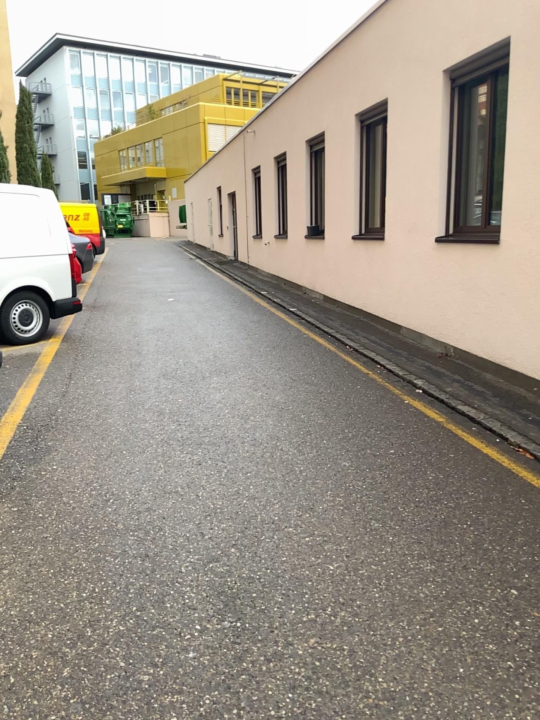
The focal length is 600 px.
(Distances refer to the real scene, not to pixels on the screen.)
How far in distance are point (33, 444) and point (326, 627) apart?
2544 millimetres

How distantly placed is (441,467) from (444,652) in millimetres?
1712

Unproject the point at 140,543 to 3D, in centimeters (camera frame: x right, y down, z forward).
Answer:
(-61, 91, 285)

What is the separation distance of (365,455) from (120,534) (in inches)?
67.0

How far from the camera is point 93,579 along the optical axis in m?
2.56

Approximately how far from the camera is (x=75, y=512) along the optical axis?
3127 millimetres

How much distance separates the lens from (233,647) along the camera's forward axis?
7.13 ft

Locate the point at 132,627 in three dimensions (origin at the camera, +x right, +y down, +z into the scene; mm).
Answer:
(-519, 1046, 2271)

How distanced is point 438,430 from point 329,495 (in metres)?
1.40

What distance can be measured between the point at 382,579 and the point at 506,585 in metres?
0.53

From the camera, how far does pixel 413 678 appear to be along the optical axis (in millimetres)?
2045

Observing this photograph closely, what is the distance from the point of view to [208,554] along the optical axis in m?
2.77

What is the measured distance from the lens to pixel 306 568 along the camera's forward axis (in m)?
2.66

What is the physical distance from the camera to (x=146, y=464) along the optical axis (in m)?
3.75

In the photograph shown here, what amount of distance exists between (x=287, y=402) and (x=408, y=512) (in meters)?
1.92

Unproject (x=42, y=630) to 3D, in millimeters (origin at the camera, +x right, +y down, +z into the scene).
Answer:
(-854, 1048, 2252)

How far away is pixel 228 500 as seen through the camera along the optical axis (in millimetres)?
3287

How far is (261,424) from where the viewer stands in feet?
14.6
